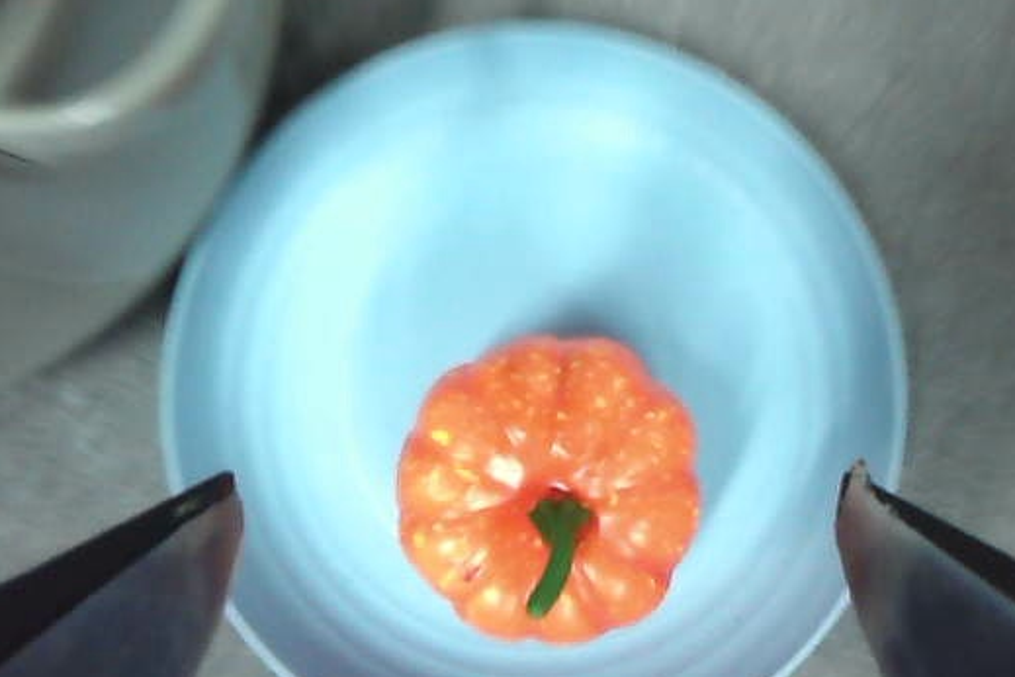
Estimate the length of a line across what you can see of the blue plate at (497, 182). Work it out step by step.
Physical span ≈ 20.3 cm
Edge pixels: (162, 412), (904, 375)
Span in pixels = √((904 − 162)² + (412 − 375)²) = 743 px
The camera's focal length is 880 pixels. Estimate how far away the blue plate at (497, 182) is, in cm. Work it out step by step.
Distance from the camera = focal length × physical span / span in pixels = 880 × 20.3 / 743 = 24.0 cm
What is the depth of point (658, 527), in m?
0.206
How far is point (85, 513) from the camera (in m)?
0.267
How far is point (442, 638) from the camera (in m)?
0.255
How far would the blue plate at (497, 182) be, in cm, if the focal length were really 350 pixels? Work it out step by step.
Distance from the camera = focal length × physical span / span in pixels = 350 × 20.3 / 743 = 9.6 cm
